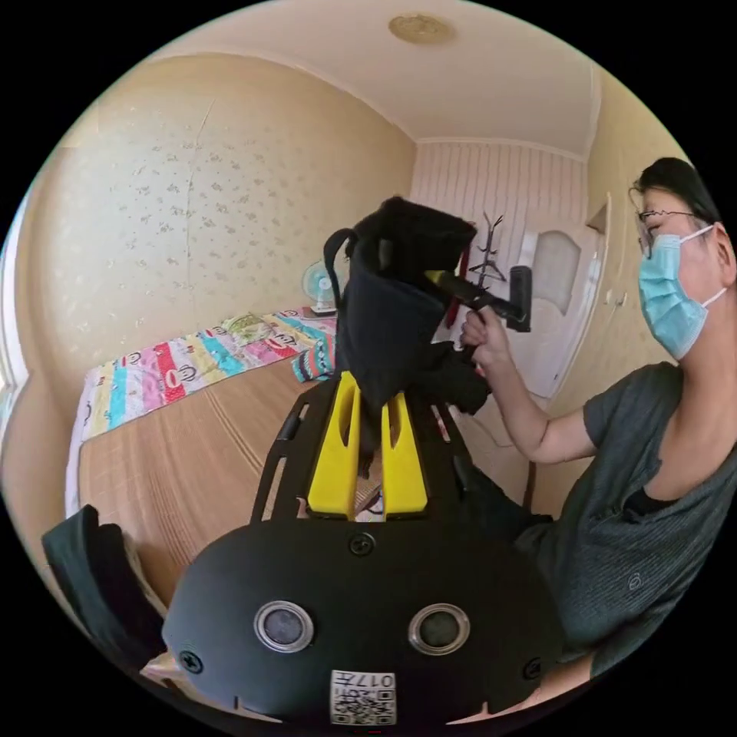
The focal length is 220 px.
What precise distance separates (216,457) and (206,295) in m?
1.42

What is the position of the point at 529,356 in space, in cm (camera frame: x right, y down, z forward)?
(183.6, -25.3, 213.4)

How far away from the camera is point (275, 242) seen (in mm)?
1526

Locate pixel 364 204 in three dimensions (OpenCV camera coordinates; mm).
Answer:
(-82, -1884, 1912)

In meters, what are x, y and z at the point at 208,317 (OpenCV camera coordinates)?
(-1.285, -0.478, 1.382)

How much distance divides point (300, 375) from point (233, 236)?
1.36 metres

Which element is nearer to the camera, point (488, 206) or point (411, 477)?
point (411, 477)

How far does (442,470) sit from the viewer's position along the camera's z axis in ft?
0.23

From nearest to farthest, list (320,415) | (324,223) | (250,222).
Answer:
(320,415) < (250,222) < (324,223)

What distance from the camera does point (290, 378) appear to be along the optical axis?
3.159ft

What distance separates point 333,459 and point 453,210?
304.5 centimetres

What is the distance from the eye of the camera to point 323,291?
177.3cm

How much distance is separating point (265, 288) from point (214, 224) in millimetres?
699

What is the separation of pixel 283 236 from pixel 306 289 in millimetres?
522

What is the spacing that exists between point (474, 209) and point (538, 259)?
93.7 centimetres

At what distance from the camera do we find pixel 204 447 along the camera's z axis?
1.816ft

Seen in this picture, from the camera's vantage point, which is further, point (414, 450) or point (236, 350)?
point (236, 350)

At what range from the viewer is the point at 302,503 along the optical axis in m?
0.06

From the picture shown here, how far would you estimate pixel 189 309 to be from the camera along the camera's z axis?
124.6 centimetres

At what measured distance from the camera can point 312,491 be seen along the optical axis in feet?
0.21

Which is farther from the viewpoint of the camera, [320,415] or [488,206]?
[488,206]

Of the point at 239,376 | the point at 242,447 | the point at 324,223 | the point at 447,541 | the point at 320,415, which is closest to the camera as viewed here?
the point at 447,541

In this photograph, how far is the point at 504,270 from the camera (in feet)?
6.49
